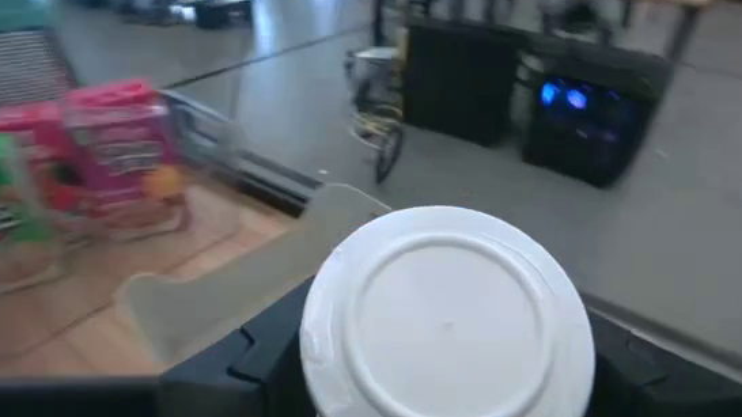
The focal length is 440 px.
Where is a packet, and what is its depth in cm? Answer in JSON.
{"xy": [6, 237], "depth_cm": 33.2}
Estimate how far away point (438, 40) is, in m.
2.287
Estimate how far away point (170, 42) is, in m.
3.589
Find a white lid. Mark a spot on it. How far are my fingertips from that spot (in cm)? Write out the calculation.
Where the fingertips would meet: at (430, 292), depth ~ 10.9 cm
White lid: at (447, 345), depth ~ 6.5 cm
Forward = object depth - fingertip depth = 6.5 - 10.9 = -4.4 cm
Right of the fingertips ~ -0.2 cm
Down from the fingertips ~ 0.0 cm
Distance = sqrt(forward**2 + right**2 + down**2) = sqrt((-4.4)**2 + (-0.2)**2 + 0.0**2) = 4.4 cm
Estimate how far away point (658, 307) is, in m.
1.587
